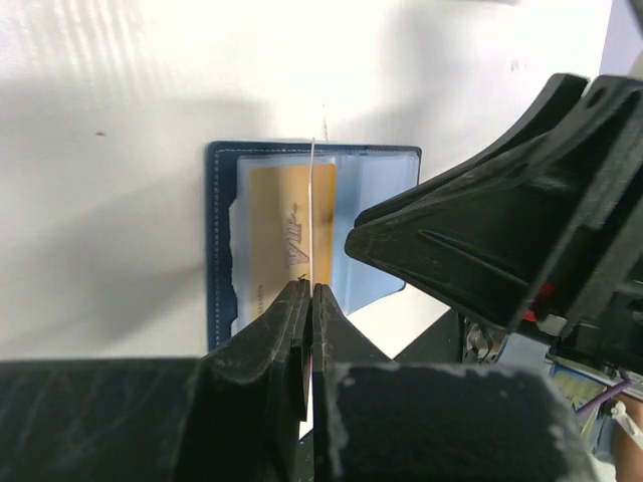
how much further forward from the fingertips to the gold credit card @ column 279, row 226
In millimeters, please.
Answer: Still 47mm.
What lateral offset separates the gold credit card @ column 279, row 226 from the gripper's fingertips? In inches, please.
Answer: About 0.7in left.
